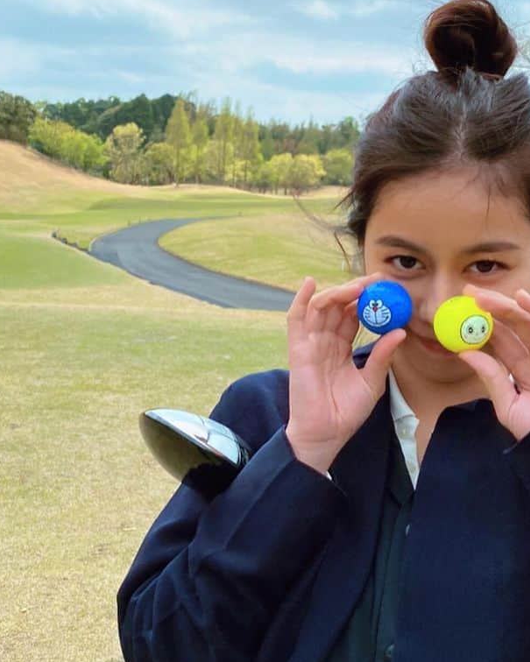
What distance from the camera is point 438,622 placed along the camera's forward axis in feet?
3.65

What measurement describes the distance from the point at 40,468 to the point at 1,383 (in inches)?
116

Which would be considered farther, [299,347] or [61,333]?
[61,333]

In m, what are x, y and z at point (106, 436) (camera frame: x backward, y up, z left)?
(-7.26, -0.93, 1.41)

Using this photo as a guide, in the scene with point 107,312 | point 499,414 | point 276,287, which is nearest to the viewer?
point 499,414

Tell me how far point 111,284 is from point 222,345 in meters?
12.0

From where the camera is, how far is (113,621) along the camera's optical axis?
4.24m

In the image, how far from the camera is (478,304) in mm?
1174

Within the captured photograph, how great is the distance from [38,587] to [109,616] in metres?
0.50

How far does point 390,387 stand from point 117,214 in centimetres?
5793

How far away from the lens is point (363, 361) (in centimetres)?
133

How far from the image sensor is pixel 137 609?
1291 millimetres

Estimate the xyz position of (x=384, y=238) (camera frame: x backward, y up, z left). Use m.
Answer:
(-1.30, 0.15, -0.19)

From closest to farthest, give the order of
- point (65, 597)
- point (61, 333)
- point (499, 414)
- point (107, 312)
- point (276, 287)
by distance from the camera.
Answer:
1. point (499, 414)
2. point (65, 597)
3. point (61, 333)
4. point (107, 312)
5. point (276, 287)

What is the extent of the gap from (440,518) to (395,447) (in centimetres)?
15

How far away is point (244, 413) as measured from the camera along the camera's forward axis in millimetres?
1428

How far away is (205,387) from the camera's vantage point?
9474 mm

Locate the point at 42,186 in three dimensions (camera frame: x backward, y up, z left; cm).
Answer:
(-6842, 1225, 1890)

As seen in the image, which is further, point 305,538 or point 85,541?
point 85,541

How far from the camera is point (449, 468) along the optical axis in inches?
46.5

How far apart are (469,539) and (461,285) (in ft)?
1.23

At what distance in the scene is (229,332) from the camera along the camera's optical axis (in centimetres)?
1386

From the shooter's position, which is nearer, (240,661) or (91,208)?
(240,661)
